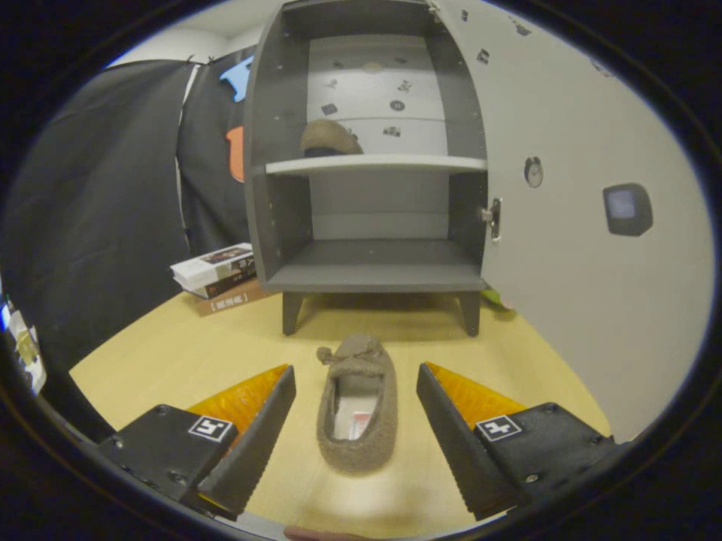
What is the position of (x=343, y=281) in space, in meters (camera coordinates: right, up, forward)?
(-0.025, -0.018, 0.353)

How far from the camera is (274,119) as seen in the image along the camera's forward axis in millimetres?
342

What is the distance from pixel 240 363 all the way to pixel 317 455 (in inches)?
8.80

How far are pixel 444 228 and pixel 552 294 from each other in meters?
0.427

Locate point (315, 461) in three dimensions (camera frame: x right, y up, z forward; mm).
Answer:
(-47, -237, 184)

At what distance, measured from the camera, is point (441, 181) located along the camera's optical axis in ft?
1.777

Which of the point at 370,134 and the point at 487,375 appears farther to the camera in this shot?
the point at 370,134

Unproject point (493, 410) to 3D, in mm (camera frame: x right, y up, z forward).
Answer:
(61, -72, 82)

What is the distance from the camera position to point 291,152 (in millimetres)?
440

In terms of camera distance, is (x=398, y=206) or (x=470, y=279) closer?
(x=470, y=279)

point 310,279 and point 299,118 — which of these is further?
point 299,118

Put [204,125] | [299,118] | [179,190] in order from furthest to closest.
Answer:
1. [179,190]
2. [204,125]
3. [299,118]

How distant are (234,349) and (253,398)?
34.7 cm

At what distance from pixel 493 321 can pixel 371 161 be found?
1.326 ft

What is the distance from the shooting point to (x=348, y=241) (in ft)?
1.909

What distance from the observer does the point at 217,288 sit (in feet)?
1.691

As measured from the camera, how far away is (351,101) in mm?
492

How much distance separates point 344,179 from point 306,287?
1.169 feet

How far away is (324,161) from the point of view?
33.1 cm

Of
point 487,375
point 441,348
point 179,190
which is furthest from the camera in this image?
point 179,190

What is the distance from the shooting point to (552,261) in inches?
7.05

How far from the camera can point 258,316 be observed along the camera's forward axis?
496 mm

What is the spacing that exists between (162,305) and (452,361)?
28.98 inches
